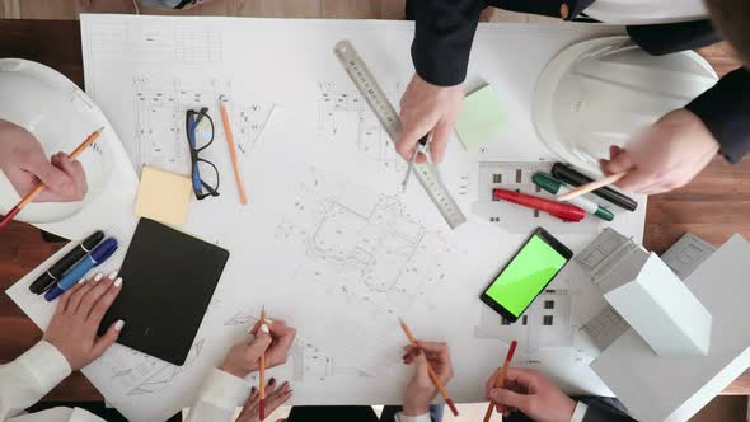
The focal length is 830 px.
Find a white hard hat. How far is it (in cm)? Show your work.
Pixel: (610, 95)
Opposite edges: (534, 123), (706, 61)
Span in the image = sqrt((706 - 534)^2 + (123 - 61)^2) = 183 px
Real span: about 24.8 cm
Distance from the camera = focal length * real span / span in the image = 830 * 24.8 / 183 = 112.5 cm
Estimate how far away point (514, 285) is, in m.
1.253
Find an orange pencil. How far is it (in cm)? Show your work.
Pixel: (233, 151)
Opposite edges: (220, 97), (244, 204)
Span in the image = sqrt((244 - 220)^2 + (204 - 97)^2) = 110 px
Real span: about 15.8 cm
Distance from the camera = focal length * real span / span in the image = 830 * 15.8 / 110 = 119.2 cm
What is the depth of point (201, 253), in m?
1.212
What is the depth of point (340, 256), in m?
1.229
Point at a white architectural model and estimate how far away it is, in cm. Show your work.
Pixel: (648, 295)
Opposite edges: (594, 242), (706, 353)
Span in the image = sqrt((706 - 594)^2 + (353 - 242)^2) = 158 px
Real span: about 20.9 cm
Distance from the camera = focal length * real span / span in the image = 830 * 20.9 / 158 = 109.8 cm
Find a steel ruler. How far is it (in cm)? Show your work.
Pixel: (395, 129)
Opposite edges: (338, 42), (459, 224)
Span in the image = sqrt((459 - 338)^2 + (224 - 42)^2) = 219 px
Real span: about 31.5 cm
Distance from the camera = focal length * real span / span in the image = 830 * 31.5 / 219 = 119.4 cm
